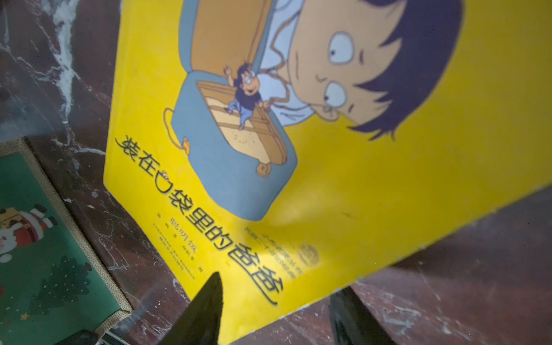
1. How far do you reckon the bright yellow book located at <380, 193> is from the surface at <122, 312>?
39.3 cm
2. How far does the bright yellow book located at <380, 193> lie from the point of view of this shot?
6.7 cm
3. Please compute the straight-line distance between the surface at <264, 267> and the surface at <472, 285>.
8.8 cm
4. What is the direct line distance between the surface at <341, 84> and the surface at <37, 73>?
24.1 cm
5. Checking: how far is the surface at <472, 223> from my camera right now?
7.5 cm
6. How far is the surface at <264, 267> from me, looking through this camera?
10.2 cm
7. How much is the distance from the surface at <472, 223> to the surface at <421, 337>?
6.8 cm
8. Which has more distance from the camera: the surface at <341, 84> or the surface at <122, 312>?
the surface at <122, 312>
